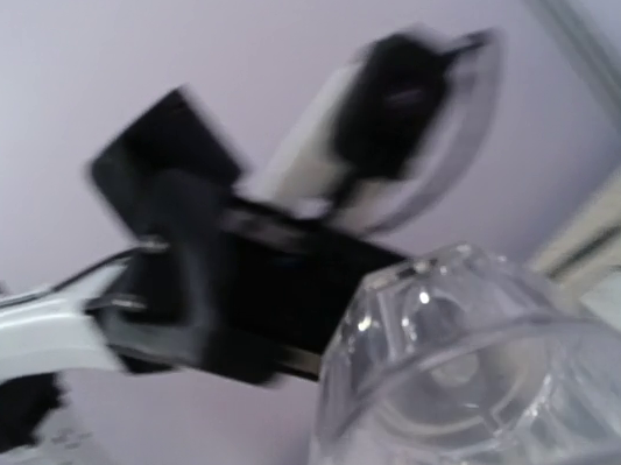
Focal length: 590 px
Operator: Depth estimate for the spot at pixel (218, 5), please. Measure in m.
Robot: 0.689
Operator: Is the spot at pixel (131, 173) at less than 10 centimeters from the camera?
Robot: No
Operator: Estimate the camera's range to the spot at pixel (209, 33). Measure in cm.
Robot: 69.6
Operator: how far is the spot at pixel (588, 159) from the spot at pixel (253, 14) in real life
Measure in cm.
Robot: 49.2
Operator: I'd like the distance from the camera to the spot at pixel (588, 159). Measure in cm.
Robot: 78.0
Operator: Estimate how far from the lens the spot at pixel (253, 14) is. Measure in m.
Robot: 0.696
